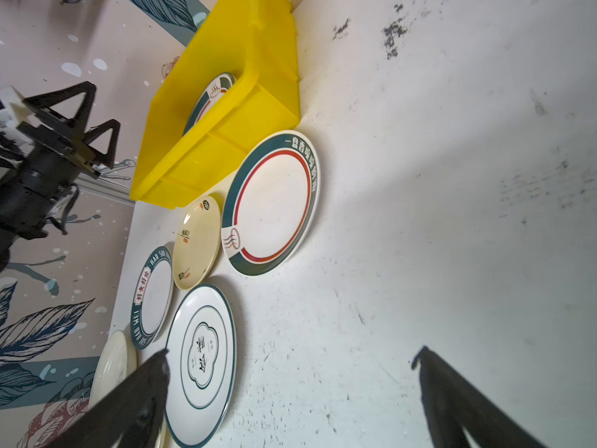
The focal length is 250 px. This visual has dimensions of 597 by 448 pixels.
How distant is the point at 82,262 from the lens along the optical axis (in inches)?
28.05

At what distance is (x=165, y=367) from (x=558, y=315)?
0.200 m

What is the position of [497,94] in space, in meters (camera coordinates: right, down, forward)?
(0.149, -0.091, 0.189)

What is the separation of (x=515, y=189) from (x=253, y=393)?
29.4cm

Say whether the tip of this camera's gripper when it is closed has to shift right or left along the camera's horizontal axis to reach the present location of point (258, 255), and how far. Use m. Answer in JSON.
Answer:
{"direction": "left", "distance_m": 0.048}

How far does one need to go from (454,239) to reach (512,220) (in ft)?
0.113

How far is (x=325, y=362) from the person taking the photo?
0.740 feet

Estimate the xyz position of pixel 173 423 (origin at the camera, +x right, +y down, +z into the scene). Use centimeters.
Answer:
(-16.6, 24.7, 33.4)

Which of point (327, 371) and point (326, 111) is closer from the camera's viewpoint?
point (327, 371)

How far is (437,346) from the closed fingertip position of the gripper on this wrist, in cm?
12.9

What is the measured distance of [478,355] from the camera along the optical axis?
6.27 inches

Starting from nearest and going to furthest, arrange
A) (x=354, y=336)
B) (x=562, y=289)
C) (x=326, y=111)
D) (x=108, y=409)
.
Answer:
1. (x=108, y=409)
2. (x=562, y=289)
3. (x=354, y=336)
4. (x=326, y=111)

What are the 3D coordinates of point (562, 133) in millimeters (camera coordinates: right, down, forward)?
(166, -53, 159)

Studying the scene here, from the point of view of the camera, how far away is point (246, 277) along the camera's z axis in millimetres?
334

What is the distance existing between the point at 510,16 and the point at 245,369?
15.55 inches

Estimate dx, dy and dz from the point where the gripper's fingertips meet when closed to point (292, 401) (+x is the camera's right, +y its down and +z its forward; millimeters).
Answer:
(-4, 107, 144)

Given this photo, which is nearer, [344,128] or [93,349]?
[344,128]

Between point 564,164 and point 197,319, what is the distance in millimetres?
419

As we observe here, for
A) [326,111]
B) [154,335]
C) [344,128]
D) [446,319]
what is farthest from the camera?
[154,335]

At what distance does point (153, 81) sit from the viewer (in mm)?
540

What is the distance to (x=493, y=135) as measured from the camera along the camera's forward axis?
0.184 metres

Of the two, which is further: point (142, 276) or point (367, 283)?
point (142, 276)

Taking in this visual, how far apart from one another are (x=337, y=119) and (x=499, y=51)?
0.149m

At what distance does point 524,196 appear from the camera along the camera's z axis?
164 millimetres

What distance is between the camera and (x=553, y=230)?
0.496 ft

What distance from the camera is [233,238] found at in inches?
14.10

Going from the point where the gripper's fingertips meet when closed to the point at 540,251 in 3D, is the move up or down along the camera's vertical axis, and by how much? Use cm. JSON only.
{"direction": "up", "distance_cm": 3.4}
